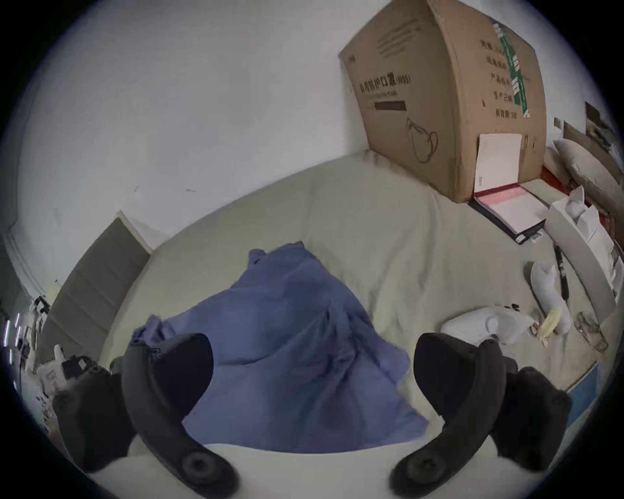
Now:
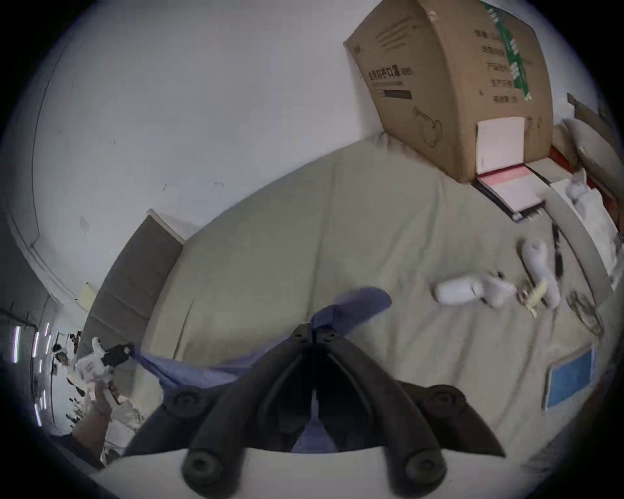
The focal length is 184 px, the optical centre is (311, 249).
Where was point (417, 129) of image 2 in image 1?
[408, 144]
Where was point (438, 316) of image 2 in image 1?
hidden
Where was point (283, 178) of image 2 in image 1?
[260, 191]
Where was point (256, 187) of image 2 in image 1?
[230, 199]
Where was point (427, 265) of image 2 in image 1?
[428, 296]
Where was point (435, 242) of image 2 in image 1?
[435, 268]
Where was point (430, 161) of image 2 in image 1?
[422, 179]
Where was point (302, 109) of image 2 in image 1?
[286, 118]
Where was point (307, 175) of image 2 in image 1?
[285, 188]
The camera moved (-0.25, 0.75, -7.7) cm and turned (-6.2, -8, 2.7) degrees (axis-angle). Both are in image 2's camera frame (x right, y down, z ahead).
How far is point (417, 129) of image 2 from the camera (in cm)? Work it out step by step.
In image 1: (408, 144)
Lens distortion: too large to triangulate
Depth ~ 44.7 cm
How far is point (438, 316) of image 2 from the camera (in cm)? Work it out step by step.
In image 1: hidden, so can't triangulate
Depth ~ 22.4 cm
